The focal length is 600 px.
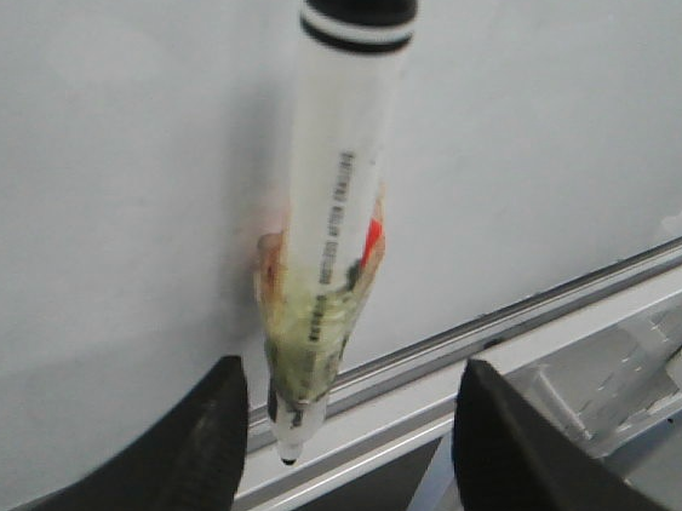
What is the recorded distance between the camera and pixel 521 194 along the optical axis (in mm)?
168

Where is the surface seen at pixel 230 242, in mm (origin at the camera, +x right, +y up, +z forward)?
(-23, 3, 127)

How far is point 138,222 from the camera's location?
0.11 m

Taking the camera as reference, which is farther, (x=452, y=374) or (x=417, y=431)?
(x=417, y=431)

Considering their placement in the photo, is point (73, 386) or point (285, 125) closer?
point (285, 125)

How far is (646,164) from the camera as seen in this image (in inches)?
7.51

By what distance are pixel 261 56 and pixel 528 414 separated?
2.78 inches

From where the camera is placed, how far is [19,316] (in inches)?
4.54

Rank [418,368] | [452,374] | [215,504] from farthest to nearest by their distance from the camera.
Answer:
1. [452,374]
2. [418,368]
3. [215,504]

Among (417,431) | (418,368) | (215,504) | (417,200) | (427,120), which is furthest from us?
(417,431)

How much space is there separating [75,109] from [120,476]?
5.2cm

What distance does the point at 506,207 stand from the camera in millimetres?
170

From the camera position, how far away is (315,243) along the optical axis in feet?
0.33

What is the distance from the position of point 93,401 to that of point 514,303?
14.8cm

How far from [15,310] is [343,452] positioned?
15.7 centimetres

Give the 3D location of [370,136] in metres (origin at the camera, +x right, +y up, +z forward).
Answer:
(0.004, 0.017, 0.087)

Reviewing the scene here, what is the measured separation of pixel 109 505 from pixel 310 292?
1.98 inches

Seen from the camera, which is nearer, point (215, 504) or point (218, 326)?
point (215, 504)

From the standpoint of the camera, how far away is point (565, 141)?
0.16 meters

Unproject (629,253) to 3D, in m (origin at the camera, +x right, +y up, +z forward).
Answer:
(0.118, 0.001, 0.244)

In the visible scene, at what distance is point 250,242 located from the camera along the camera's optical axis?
130 millimetres

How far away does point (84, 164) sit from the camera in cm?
9.7

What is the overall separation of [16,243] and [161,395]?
69mm
